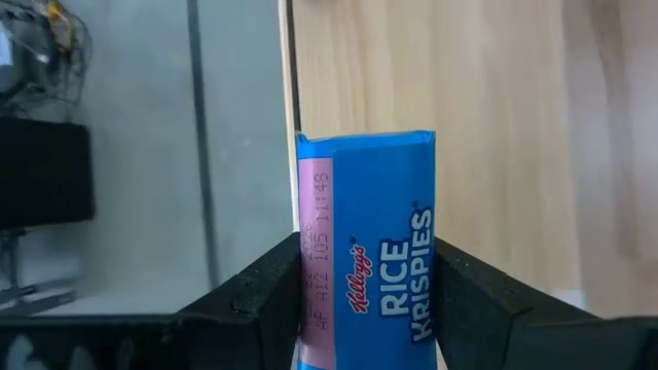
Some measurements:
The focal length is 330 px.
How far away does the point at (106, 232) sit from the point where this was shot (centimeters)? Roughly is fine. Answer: The depth is 203 cm.
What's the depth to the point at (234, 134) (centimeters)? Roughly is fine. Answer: About 151 cm from the camera.
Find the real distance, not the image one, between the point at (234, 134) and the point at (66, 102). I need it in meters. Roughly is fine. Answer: 1.55 m or so.
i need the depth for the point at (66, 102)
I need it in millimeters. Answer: Depth: 2206 mm.
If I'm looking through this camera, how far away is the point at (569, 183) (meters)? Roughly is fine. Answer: 0.20 m from the camera.
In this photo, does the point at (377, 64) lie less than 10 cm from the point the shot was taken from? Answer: No
